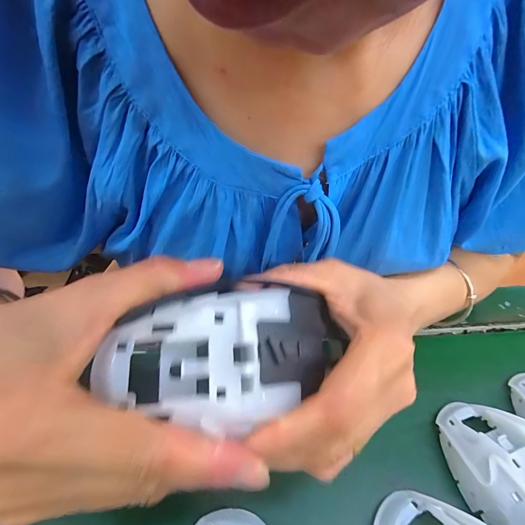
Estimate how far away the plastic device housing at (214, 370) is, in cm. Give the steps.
Edge pixels: (92, 358), (341, 358)
Physical span ~ 10.8 cm
Span in the image = 341 - 92 = 249 px
Focal length ~ 310 px
Depth = focal length * physical span / span in the image = 310 * 10.8 / 249 = 13.4 cm
